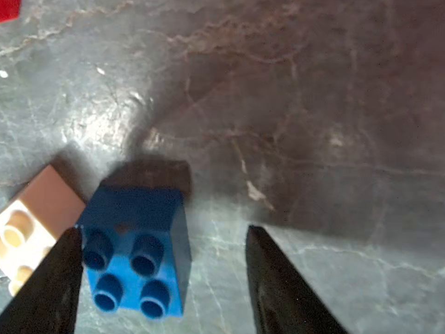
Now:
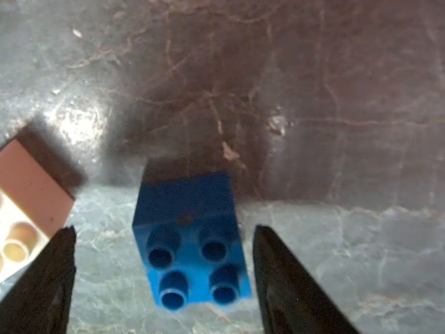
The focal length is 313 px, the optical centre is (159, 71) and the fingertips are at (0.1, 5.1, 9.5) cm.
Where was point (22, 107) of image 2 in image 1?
[55, 137]
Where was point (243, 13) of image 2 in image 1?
[264, 53]
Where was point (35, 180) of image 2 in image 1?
[66, 206]
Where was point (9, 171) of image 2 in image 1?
[42, 197]
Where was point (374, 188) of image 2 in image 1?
[425, 244]
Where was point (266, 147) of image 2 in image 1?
[294, 190]
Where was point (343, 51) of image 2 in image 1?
[380, 93]
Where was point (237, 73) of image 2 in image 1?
[260, 113]
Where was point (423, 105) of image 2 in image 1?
out of view
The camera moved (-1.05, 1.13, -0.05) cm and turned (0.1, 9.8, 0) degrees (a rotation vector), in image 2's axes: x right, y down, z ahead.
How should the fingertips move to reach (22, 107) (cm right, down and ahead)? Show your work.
Same point in image 1: (55, 137)
Lens distortion: small, but non-square pixels can throw off triangulation
Estimated depth ~ 10.8 cm
Right of the camera = (x - centre x) * depth / focal length = (22 - 159) * 10.8 / 313 = -4.7 cm
Down from the camera = (y - centre y) * depth / focal length = (107 - 71) * 10.8 / 313 = 1.2 cm
Offset = (right, down, depth) - fingertips = (-4.7, 1.2, 10.8) - (0.1, 5.1, 9.5) = (-4.8, -3.9, 1.3) cm
Between the fingers? no
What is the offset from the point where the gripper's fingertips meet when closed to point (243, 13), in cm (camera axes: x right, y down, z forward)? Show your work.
Same point in image 1: (264, 53)
Lens distortion: small
Corrected for the turn = (264, 53) rotated by (-0.1, -9.8, 0) degrees = (207, 54)
Disparity in y = 54 - 13 = 41 px
Pixels from centre = 54 - 71 = -17 px
Depth = (focal length * move down - pixels from centre * move ahead) / disparity = (313 * 1.13 - (-17) * (-0.05)) / 41 = (353.69 - 0.85) / 41 = 352.84 / 41 = 8.6 cm
Right of the camera = (x - centre x) * depth / focal length = (243 - 159) * 8.6 / 313 = 2.3 cm
Down from the camera = (y - centre y) * depth / focal length = (13 - 71) * 8.6 / 313 = -1.6 cm
Offset = (right, down, depth) - fingertips = (2.3, -1.6, 8.6) - (0.1, 5.1, 9.5) = (2.2, -6.7, -0.9) cm
Between the fingers? no
